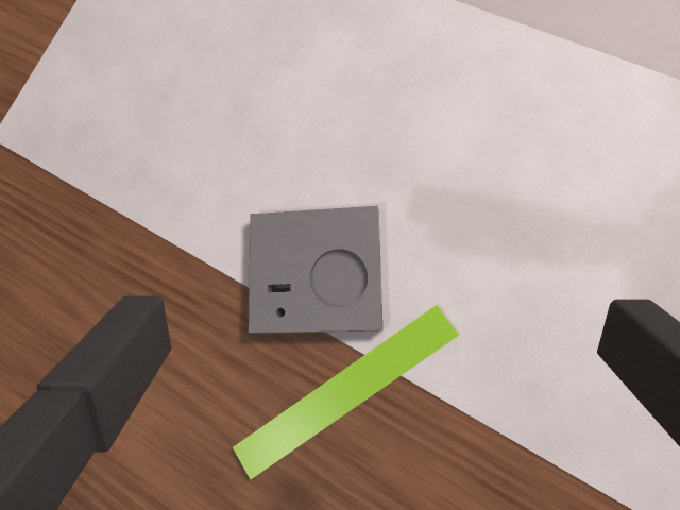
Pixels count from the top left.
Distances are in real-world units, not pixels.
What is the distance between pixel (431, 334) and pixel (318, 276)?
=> 3 inches
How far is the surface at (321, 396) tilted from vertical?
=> 90 degrees
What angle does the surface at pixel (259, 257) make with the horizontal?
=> 0 degrees
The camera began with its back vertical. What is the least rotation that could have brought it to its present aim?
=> 76 degrees
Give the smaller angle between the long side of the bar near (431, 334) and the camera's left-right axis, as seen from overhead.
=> 34 degrees
